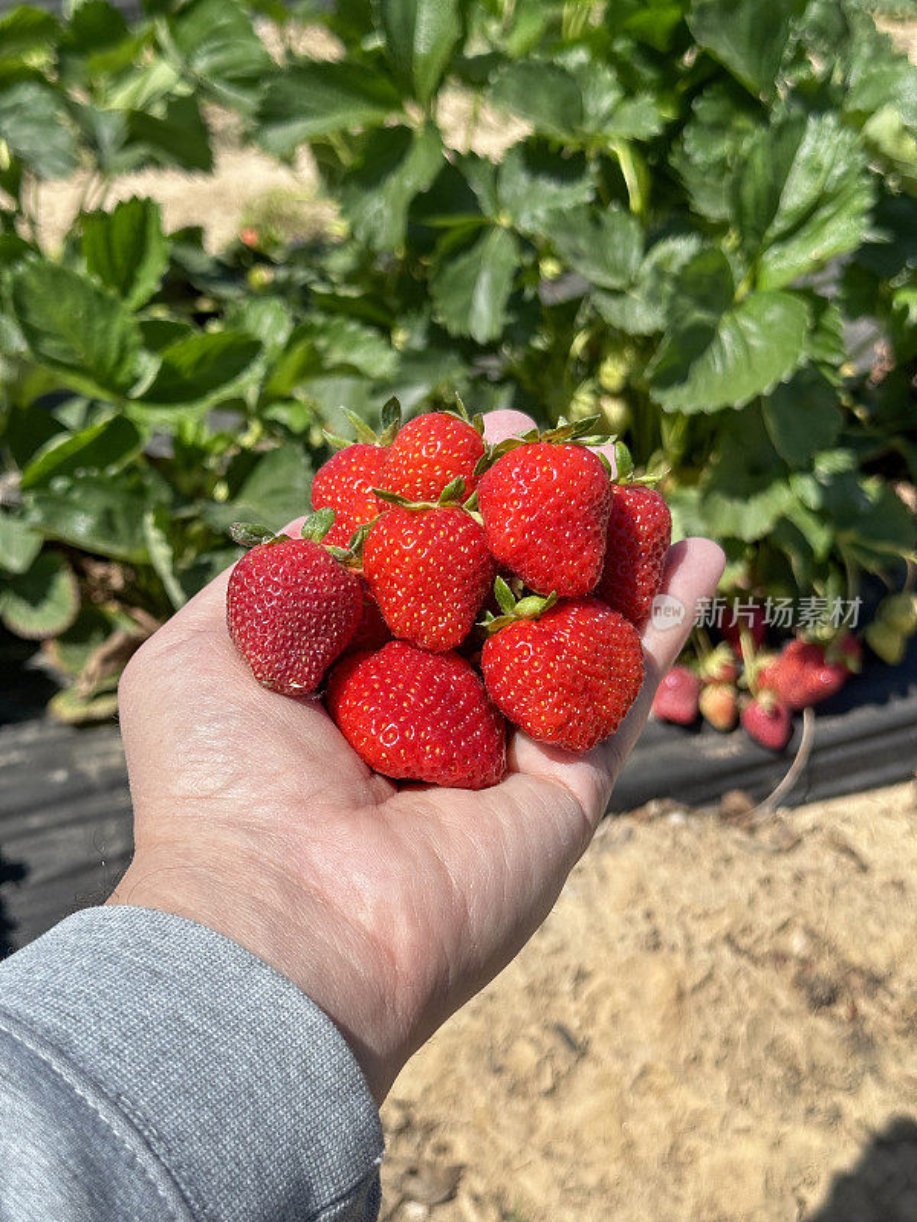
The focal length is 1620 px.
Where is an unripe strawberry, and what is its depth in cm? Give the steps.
Location: (292, 610)
Edge pixels: (285, 694), (307, 521)
Size in the image = √((307 − 285)² + (694 − 521)²) = 174 px
True size ≈ 3.2 cm
Distance = focal length × true size / size in the image = 1620 × 3.2 / 174 = 29.8 cm
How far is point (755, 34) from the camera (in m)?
0.388
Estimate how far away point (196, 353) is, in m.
0.420
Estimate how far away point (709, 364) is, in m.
0.395
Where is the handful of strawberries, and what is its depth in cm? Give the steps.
Location: (459, 593)
Edge pixels: (230, 630), (661, 562)
Size in the image = √((661 − 230)² + (630 − 562)²) = 436 px
True size ≈ 8.3 cm
Distance = focal length × true size / size in the image = 1620 × 8.3 / 436 = 30.8 cm
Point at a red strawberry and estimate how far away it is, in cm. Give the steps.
Location: (419, 717)
Edge pixels: (332, 671), (505, 761)
Size in the image = √((505 − 332)² + (761 − 671)²) = 195 px
True size ≈ 3.7 cm
Distance = focal length × true size / size in the image = 1620 × 3.7 / 195 = 30.7 cm
